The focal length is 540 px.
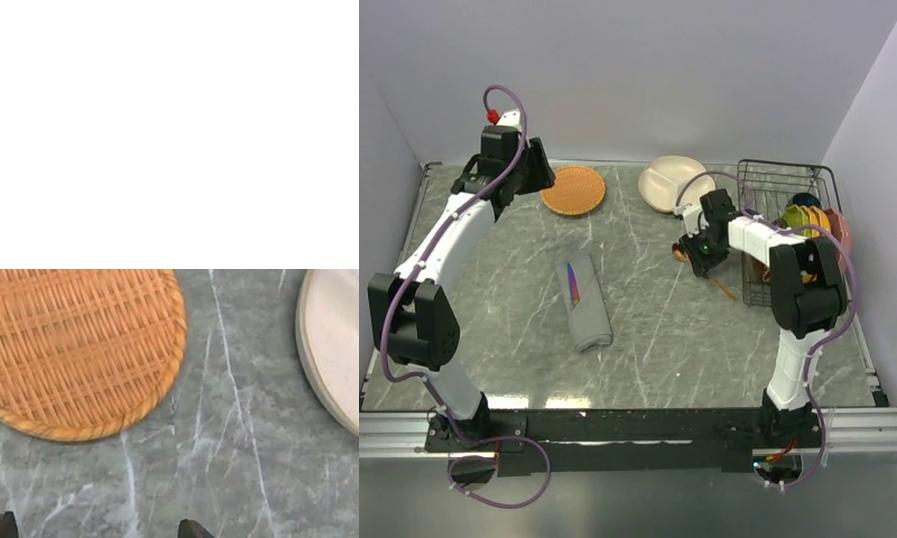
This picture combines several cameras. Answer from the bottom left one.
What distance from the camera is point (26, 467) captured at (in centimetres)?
35.7

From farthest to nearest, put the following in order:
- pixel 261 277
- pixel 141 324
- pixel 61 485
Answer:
pixel 261 277 → pixel 141 324 → pixel 61 485

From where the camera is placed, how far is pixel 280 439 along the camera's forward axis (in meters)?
0.446

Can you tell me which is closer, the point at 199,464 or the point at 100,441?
the point at 100,441

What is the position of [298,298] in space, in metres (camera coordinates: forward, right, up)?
(0.483, 0.100, 0.088)

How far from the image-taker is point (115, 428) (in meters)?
0.365

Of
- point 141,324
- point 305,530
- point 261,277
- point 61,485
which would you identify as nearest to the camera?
point 61,485

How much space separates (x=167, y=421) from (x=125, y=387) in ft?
0.152

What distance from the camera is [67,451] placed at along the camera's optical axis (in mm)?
371

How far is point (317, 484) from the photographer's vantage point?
451 mm

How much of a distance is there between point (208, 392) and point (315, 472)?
114 mm

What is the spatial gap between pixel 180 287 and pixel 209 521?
18.5 centimetres

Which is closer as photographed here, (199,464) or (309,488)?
(199,464)

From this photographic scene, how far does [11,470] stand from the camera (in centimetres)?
35.2

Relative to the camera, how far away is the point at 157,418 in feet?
1.329

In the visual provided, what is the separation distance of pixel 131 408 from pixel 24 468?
86mm

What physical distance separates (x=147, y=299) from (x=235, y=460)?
140 millimetres

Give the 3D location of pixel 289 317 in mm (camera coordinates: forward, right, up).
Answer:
(476, 92, 71)

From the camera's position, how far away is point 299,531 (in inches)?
17.09

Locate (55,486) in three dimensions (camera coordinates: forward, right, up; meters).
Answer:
(0.362, -0.086, -0.058)

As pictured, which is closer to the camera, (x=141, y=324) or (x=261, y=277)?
(x=141, y=324)

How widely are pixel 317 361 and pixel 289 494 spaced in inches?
4.28

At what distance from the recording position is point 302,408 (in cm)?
46.1
